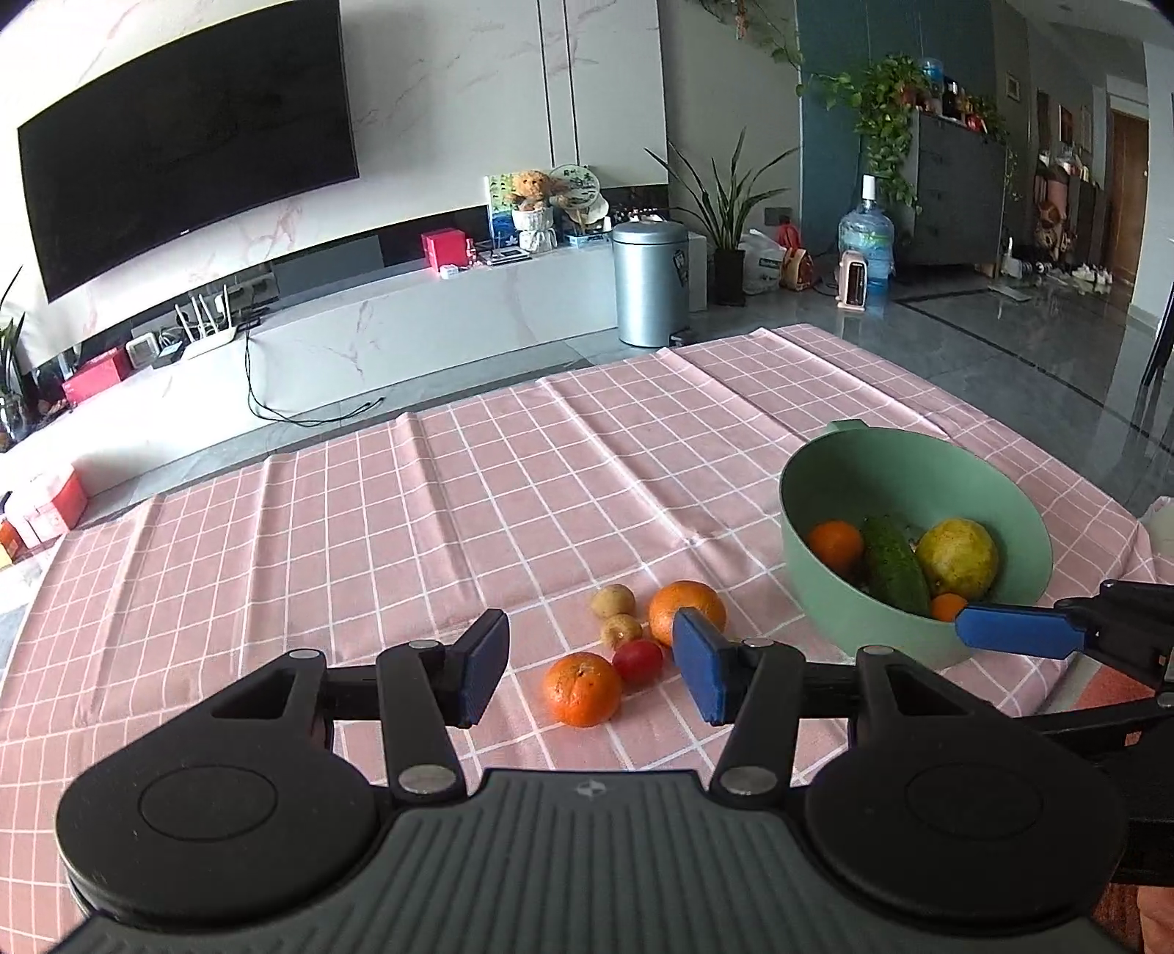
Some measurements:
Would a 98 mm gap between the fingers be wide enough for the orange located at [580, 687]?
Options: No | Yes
Yes
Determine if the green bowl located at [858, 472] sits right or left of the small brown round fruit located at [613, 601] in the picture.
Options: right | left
right
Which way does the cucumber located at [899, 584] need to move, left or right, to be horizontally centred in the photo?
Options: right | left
left
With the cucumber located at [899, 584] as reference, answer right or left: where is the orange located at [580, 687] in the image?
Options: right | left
left
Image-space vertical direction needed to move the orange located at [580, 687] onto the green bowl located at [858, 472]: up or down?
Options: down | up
up
